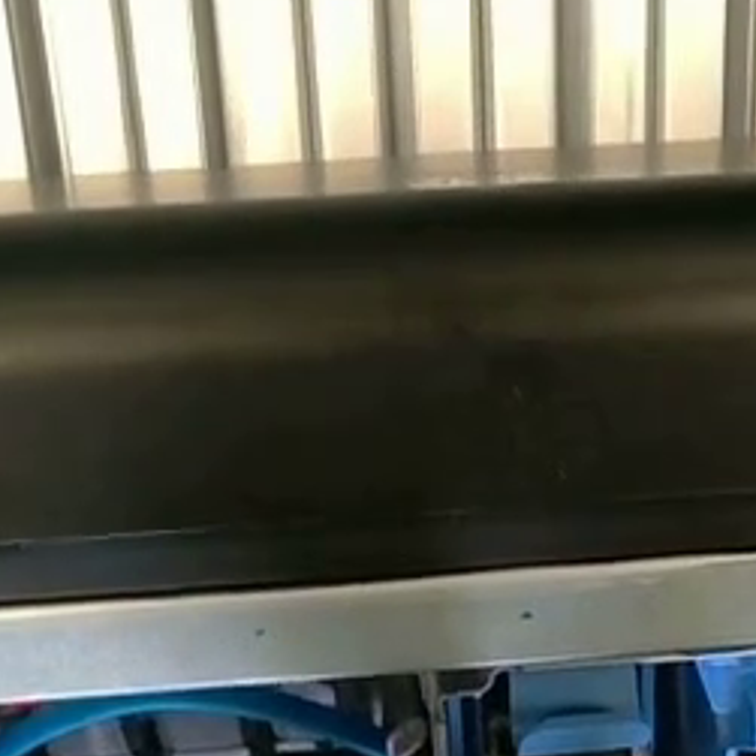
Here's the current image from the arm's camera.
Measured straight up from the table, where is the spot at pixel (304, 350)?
Its height is 6.7 in.

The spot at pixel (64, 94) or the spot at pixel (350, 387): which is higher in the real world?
It's the spot at pixel (350, 387).

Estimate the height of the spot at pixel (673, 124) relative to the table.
It's 0.0 in up.

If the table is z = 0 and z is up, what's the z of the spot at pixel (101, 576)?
It's 6.8 in up.

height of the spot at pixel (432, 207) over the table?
Its height is 6.4 in.

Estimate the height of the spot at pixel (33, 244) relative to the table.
Its height is 6.5 in.

